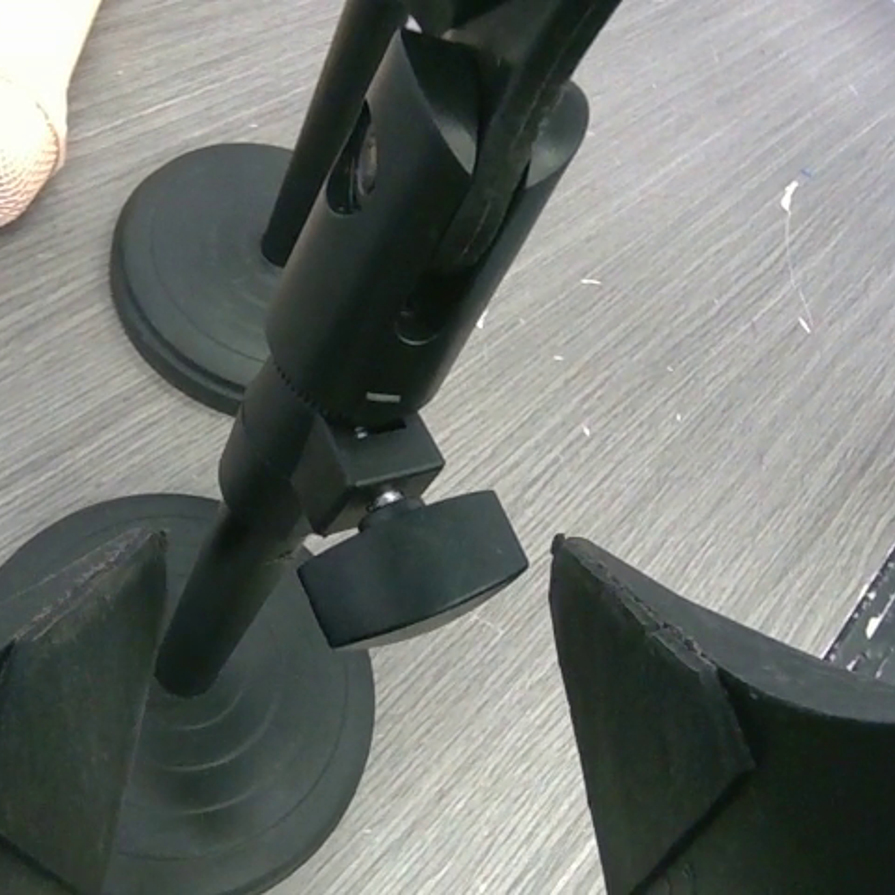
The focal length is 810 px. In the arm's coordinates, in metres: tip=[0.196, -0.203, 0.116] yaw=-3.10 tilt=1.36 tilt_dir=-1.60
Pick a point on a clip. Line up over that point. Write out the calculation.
Clip: at (427, 243)
Spot straight below the gripper: (355, 549)
Offset right in the picture ≈ -0.011 m (measured parallel to the ground, though from here the point appears right of the landing spot)
Offset up in the picture ≈ 0.015 m
Picture right, in the arm's axes = (cos(yaw), sin(yaw)) = (cos(-3.10), sin(-3.10)) = (-0.999, -0.042)
Picture up, in the arm's axes = (-sin(yaw), cos(yaw)) = (0.042, -0.999)
Move = offset right × picture right + offset up × picture up = -0.011 × (-0.999, -0.042) + 0.015 × (0.042, -0.999) = (0.012, -0.015) m
Goal = tip + move = (0.196, -0.203) + (0.012, -0.015) = (0.208, -0.218) m
Length of the move = √(0.012² + (-0.015)²) = 0.019 m
Lined up to begin with (within 0.02 m)? 0.019 < 0.02, so yes
